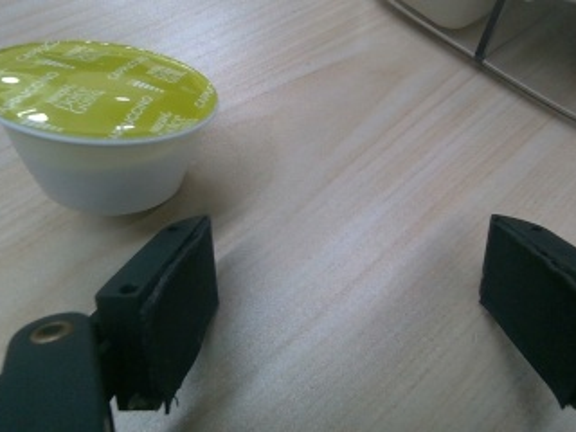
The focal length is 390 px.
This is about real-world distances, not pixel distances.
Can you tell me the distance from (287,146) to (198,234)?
5.9 cm

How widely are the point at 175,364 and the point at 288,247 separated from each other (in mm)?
51

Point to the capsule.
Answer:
[92, 116]

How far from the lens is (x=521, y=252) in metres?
0.076

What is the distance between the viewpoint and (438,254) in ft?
0.372

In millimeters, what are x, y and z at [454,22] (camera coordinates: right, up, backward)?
(67, 77, -151)

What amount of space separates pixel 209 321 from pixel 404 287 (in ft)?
0.180

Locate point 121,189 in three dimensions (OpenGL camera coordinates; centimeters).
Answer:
(-4.4, 0.7, -10.7)

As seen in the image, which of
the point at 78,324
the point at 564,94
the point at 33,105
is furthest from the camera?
the point at 564,94

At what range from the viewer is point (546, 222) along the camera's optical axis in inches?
4.59

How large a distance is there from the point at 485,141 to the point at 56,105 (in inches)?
5.08

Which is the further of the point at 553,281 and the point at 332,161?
the point at 332,161

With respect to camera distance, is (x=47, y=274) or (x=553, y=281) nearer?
(x=553, y=281)

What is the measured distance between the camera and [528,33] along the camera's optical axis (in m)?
0.157

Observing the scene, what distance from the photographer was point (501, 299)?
0.274ft

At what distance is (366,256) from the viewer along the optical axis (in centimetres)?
11.4

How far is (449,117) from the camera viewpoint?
0.456 ft

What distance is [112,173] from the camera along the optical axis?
10.2 cm
